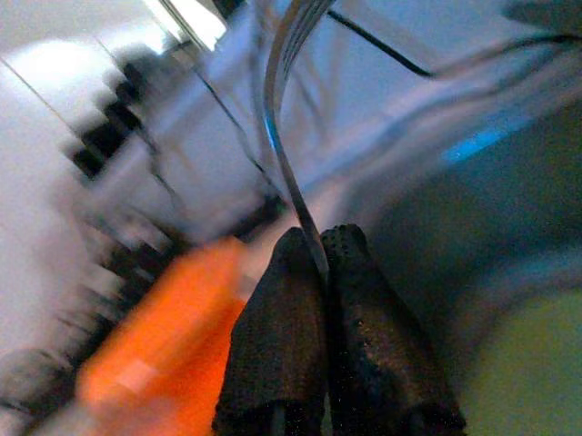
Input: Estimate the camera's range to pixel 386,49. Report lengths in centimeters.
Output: approximately 39.9 centimeters
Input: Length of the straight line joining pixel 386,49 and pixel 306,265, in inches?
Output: approximately 15.3 inches
